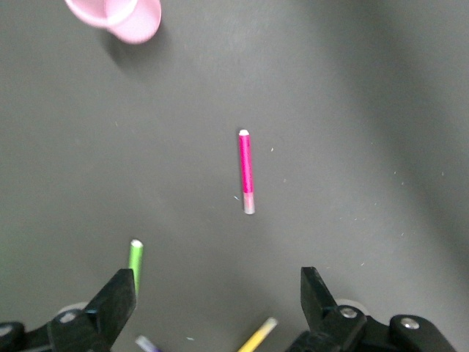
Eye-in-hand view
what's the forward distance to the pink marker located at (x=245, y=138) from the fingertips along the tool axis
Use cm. 27.8 centimeters forward.
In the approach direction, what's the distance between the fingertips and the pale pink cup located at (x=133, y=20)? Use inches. 7.7 inches forward.
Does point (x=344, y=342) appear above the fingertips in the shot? No.
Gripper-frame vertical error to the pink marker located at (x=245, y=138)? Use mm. It's 99 millimeters up in the gripper's frame.
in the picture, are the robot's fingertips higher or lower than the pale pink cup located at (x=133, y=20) In the picture, the robot's fingertips appear lower than the pale pink cup located at (x=133, y=20).
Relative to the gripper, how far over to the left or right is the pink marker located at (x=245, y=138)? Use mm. That's 23 millimeters to the right.
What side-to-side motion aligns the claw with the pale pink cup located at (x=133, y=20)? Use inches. That's 4.5 inches to the left.
